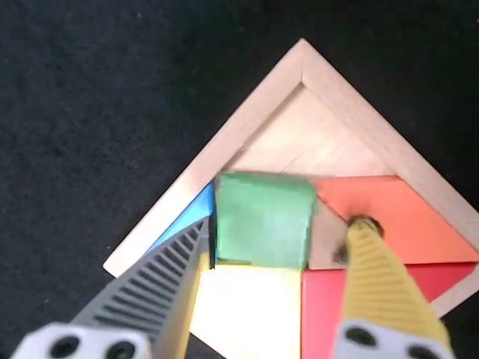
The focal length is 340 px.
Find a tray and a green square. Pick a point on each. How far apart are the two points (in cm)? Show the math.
Tray: at (303, 67), depth ≈ 11.0 cm
Green square: at (262, 220), depth ≈ 12.8 cm
Offset across the image ≈ 5.3 cm
Depth offset = 12.8 - 11.0 = 1.8 cm
Total distance = √(offset across the image² + depth offset²) = √(5.3² + 1.8²) = 5.6 cm
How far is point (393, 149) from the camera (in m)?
0.119
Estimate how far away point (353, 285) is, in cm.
9.4
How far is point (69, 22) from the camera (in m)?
0.113
